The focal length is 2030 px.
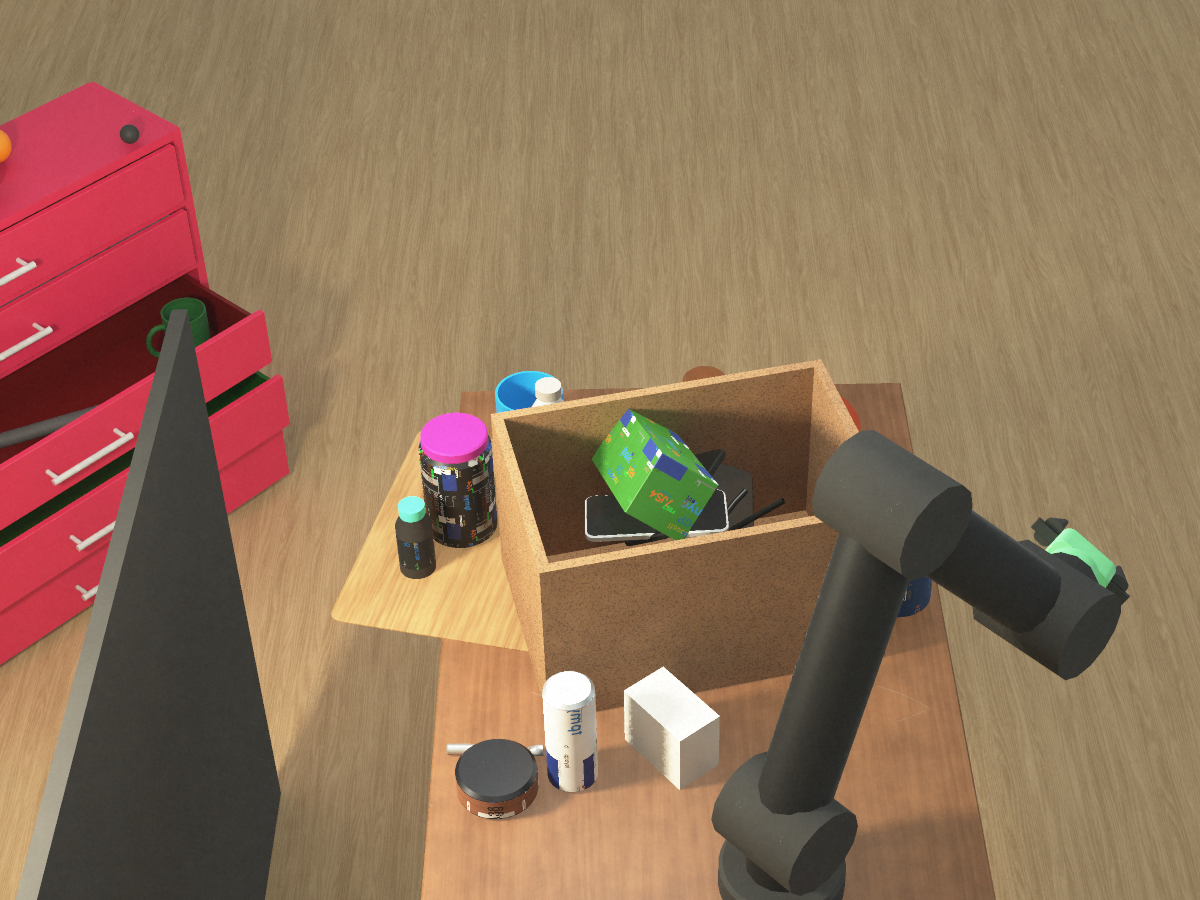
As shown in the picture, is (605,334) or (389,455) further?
(605,334)

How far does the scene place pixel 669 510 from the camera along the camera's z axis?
2.10m

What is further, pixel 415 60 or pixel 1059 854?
pixel 415 60

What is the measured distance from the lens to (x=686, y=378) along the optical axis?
2.41 meters

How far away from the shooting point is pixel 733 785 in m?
1.93

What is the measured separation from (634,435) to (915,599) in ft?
1.22

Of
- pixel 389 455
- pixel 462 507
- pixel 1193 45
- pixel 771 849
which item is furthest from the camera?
pixel 1193 45

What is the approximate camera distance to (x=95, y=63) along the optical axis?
16.041 feet

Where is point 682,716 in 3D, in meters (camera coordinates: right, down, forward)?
(0.085, 0.273, 2.079)

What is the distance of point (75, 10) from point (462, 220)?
1.41 metres

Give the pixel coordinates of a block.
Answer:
(671,727)

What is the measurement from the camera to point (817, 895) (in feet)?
6.41

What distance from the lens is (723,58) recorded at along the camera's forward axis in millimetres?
4837

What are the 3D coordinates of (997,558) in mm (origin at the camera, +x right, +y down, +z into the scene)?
(359, 98, 1832)

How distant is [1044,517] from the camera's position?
11.763 feet

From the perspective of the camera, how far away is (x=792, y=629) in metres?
2.18

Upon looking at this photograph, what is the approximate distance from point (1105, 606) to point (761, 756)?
35.5 cm

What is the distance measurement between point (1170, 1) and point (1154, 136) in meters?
0.64
